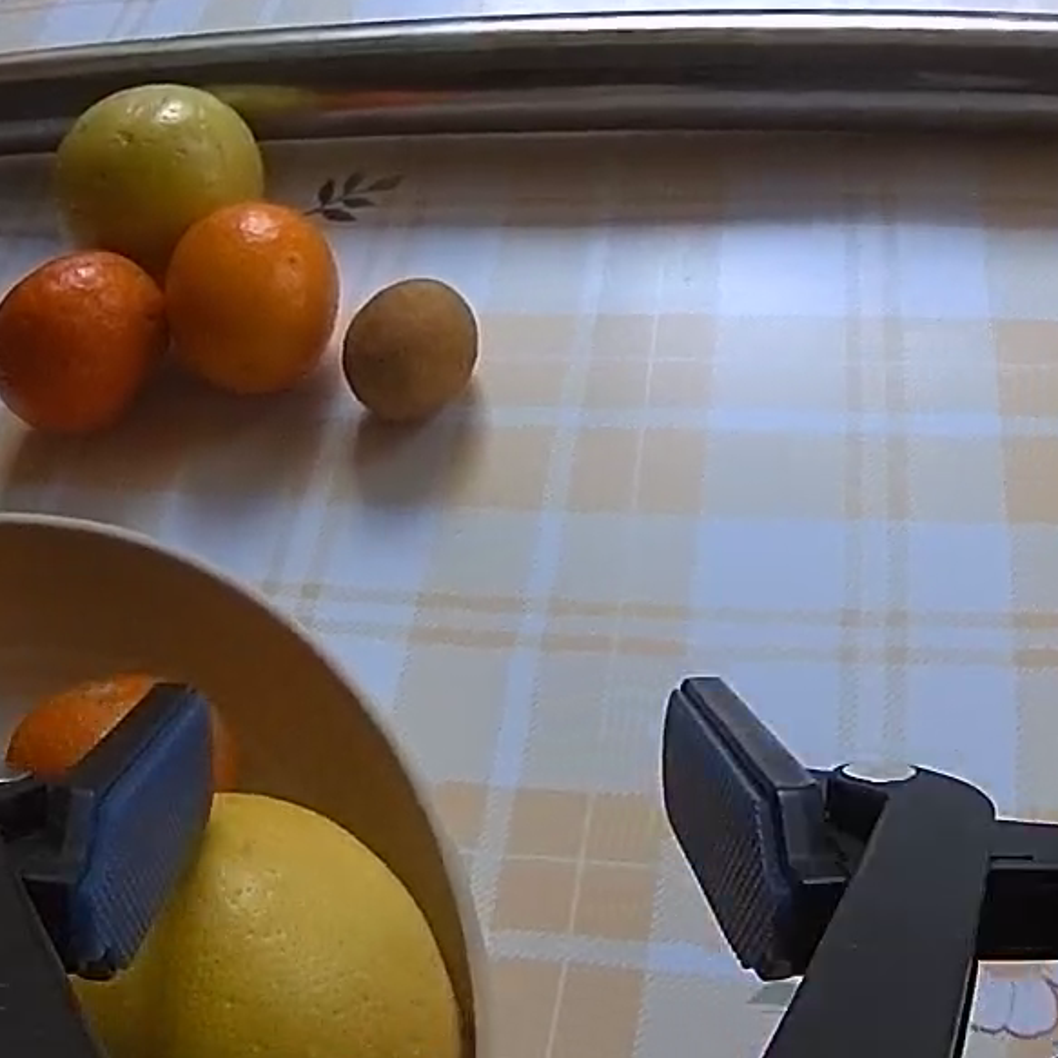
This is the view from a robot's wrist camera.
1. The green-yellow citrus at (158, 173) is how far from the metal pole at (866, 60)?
6.0 in
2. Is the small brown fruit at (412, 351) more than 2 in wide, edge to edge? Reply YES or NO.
NO
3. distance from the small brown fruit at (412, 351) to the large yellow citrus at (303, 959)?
5.0 in
